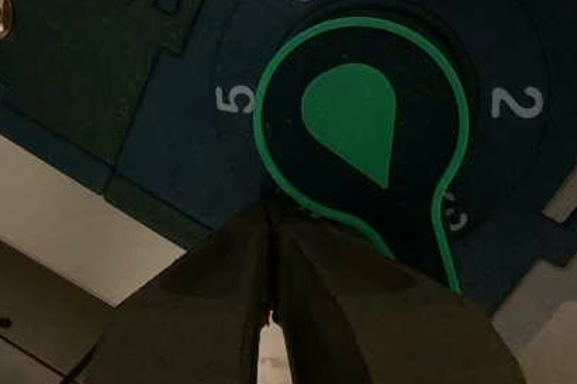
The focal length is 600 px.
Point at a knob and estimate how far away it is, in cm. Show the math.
Location: (362, 134)
Edge pixels: (255, 143), (464, 156)
Apparent size = √((464 − 255)² + (156 − 143)²) = 209 px
Actual size ≈ 4.0 cm
Depth = focal length × actual size / apparent size = 600 × 4.0 / 209 = 11.5 cm
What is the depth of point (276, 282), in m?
0.129
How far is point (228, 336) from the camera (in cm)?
7.7
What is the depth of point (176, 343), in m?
0.075
